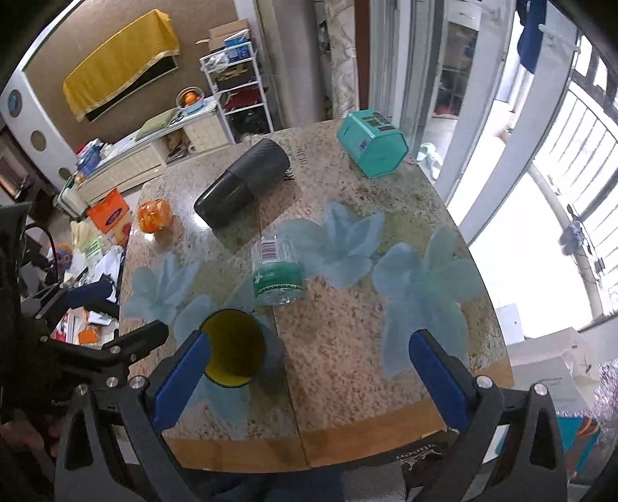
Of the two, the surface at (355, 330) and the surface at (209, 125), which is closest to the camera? The surface at (355, 330).
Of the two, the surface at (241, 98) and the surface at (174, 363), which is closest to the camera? The surface at (174, 363).
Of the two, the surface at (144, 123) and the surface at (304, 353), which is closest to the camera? The surface at (304, 353).
